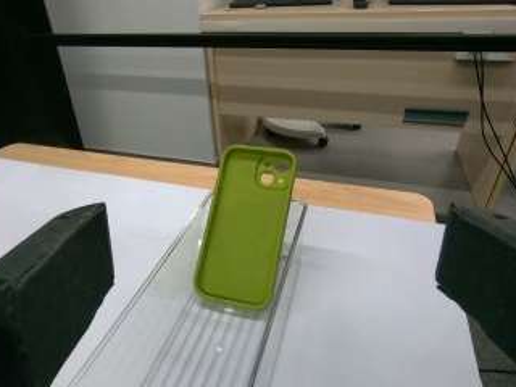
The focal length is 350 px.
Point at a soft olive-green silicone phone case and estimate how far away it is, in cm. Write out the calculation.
Pixel: (234, 278)
Endpoints: (230, 304), (261, 149)
Size in the image = sqrt((261 - 230)**2 + (304 - 149)**2) = 158 px
Real size ~ 15.2 cm
Depth = focal length * real size / size in the image = 350 * 15.2 / 158 = 33.7 cm
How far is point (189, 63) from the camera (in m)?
1.511
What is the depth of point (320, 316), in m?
0.310
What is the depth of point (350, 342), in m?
0.287
